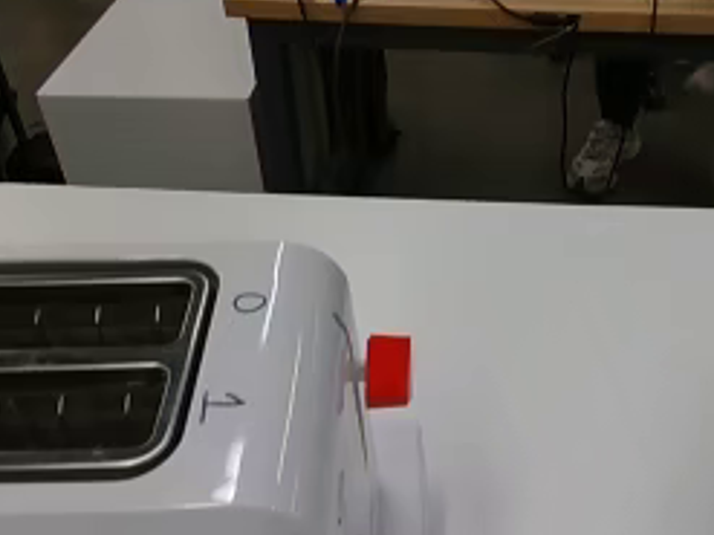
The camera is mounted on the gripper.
the red lever located at <388, 371> depth value = 331 mm
camera-nearest of the point at <602, 464> and the point at <229, 131> = the point at <602, 464>
the point at <91, 134> camera distance = 1628 mm
true distance the point at <663, 507> to the point at <114, 73> = 1363 mm
distance from camera to the point at <683, 458> = 523 mm
